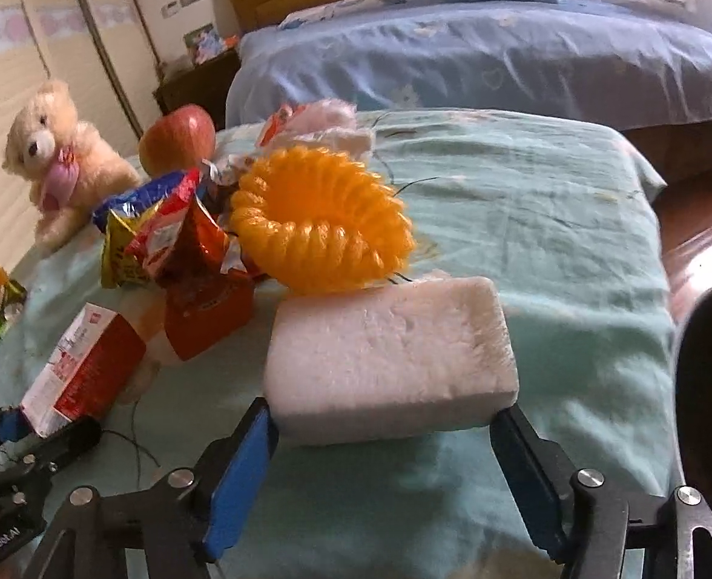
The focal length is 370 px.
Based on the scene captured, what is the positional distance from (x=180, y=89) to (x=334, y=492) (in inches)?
87.91

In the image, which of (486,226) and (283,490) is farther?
(486,226)

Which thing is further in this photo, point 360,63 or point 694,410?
point 360,63

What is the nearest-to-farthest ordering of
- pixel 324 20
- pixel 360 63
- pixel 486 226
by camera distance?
pixel 486 226 < pixel 360 63 < pixel 324 20

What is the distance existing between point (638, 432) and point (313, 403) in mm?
116

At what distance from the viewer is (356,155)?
0.638 feet

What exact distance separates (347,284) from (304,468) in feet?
0.24

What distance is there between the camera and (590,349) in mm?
125

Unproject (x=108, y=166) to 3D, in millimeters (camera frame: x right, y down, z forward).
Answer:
(-327, -164, 393)

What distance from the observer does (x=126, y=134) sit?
4.447 ft

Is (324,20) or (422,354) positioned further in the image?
(324,20)

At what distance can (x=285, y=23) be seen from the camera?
158.9 centimetres

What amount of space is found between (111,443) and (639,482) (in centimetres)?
24.3

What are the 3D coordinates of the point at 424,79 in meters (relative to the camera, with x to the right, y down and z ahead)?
(0.091, -0.298, 0.463)

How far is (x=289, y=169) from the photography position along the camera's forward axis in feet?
0.43

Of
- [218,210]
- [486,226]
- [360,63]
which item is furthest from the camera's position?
[360,63]

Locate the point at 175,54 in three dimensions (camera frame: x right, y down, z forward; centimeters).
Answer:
(-115.4, -147.8, 180.0)

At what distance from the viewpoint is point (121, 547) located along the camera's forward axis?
2.28 inches

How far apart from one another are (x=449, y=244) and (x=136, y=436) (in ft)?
0.65

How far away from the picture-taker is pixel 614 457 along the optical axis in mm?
96

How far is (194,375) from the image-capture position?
7.05 inches

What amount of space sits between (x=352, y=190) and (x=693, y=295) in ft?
2.99

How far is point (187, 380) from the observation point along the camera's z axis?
0.585 ft
